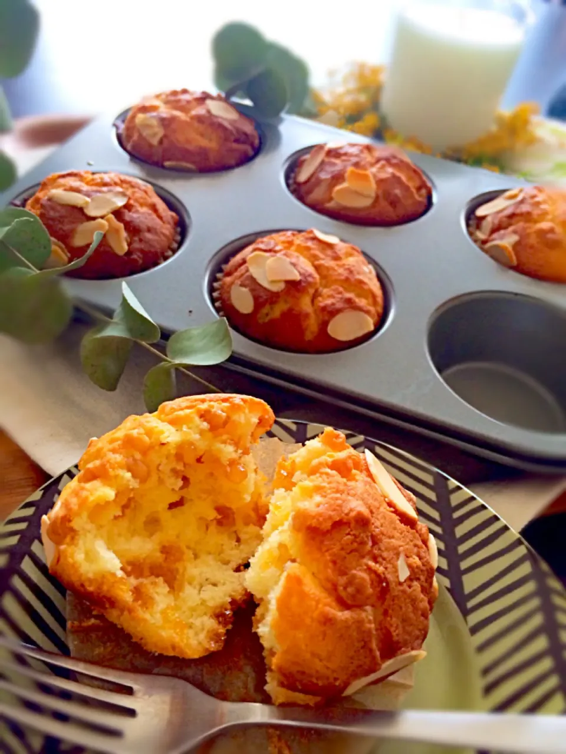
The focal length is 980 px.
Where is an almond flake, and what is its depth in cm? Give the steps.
Position in the image: (387, 670)
Endpoints: (342, 694), (424, 651)
Size in the image = √((424 − 342)² + (694 − 651)²) = 93 px
True size ≈ 2.3 cm
Distance from the camera = focal length × true size / size in the image = 980 × 2.3 / 93 = 24.2 cm
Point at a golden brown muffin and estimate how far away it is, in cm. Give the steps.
Position in the image: (339, 574)
Endpoints: (334, 696), (344, 436)
Size in the image = √((344 − 334)² + (696 − 436)²) = 260 px
True size ≈ 6.3 cm
Distance from the camera = focal length × true size / size in the image = 980 × 6.3 / 260 = 23.7 cm
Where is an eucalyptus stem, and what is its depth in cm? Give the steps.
Position in the image: (145, 346)
Endpoints: (75, 302), (221, 391)
Size in the image = √((221 − 75)² + (391 − 302)²) = 171 px
True size ≈ 5.5 cm
Distance from the camera = focal length × true size / size in the image = 980 × 5.5 / 171 = 31.5 cm
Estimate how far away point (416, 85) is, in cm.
41.7
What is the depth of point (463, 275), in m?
0.358
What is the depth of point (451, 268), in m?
0.361
